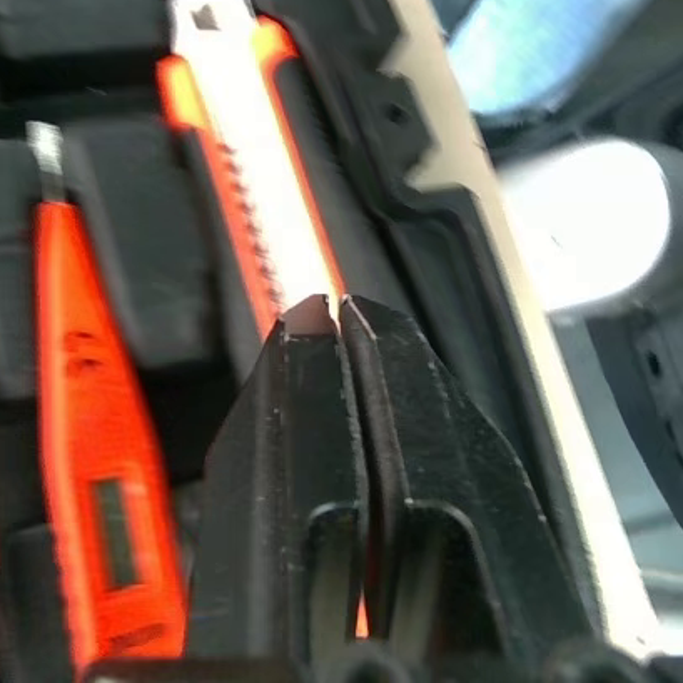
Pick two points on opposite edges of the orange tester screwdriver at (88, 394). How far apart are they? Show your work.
Actual size: about 1.7 cm
Opposite edges: (38, 403), (139, 385)
Apparent size = sqrt((139 - 38)^2 + (403 - 385)^2) = 103 px
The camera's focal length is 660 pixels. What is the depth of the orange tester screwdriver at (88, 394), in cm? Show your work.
Depth = focal length * actual size / apparent size = 660 * 1.7 / 103 = 10.9 cm
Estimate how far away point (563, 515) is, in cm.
11.1
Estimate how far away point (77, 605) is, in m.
0.10
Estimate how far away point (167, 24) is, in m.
0.15
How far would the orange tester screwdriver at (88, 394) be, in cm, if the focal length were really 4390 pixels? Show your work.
Depth = focal length * actual size / apparent size = 4390 * 1.7 / 103 = 72.5 cm
